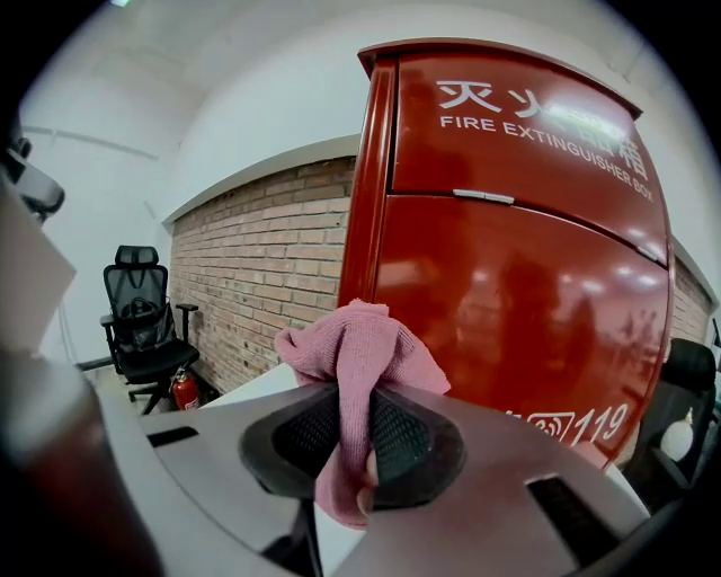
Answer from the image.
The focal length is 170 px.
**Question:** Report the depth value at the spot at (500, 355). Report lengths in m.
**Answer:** 0.078

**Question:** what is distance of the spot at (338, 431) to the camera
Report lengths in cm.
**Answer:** 9.0

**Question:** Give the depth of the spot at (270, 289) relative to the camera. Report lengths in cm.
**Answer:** 69.4

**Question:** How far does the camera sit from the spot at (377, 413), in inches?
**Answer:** 3.3

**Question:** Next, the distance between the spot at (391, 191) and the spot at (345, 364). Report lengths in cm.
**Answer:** 10.9

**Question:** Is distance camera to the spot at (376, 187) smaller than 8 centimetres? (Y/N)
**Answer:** N

